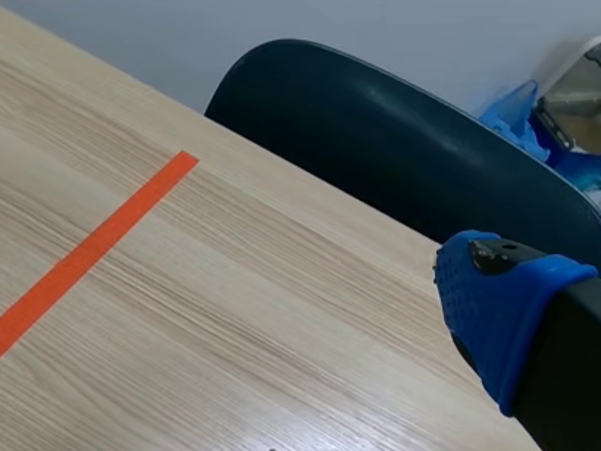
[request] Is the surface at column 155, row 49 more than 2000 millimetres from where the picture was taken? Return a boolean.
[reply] false
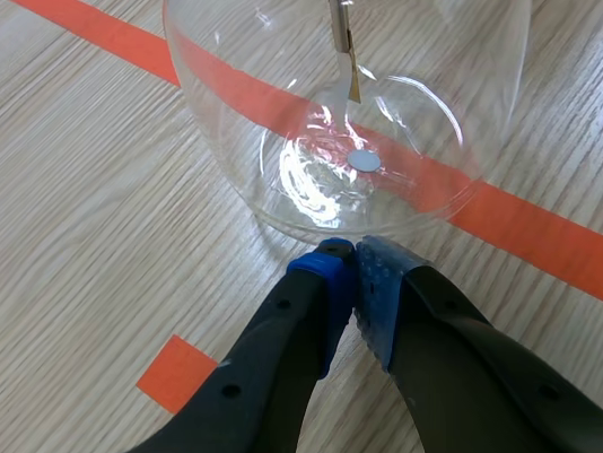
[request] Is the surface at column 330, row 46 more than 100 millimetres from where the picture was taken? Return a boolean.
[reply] true
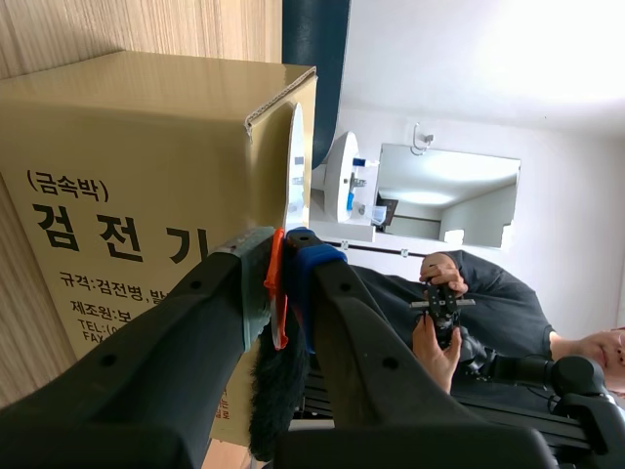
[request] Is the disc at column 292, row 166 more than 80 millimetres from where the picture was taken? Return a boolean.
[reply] true
